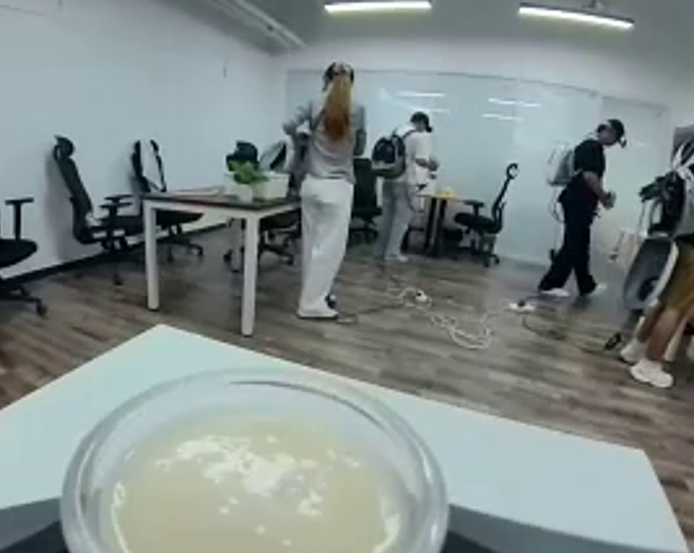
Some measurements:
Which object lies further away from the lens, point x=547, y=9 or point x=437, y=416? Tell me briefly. point x=547, y=9
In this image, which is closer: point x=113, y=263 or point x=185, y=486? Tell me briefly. It looks like point x=185, y=486 is nearer.
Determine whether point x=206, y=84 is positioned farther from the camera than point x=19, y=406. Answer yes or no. yes
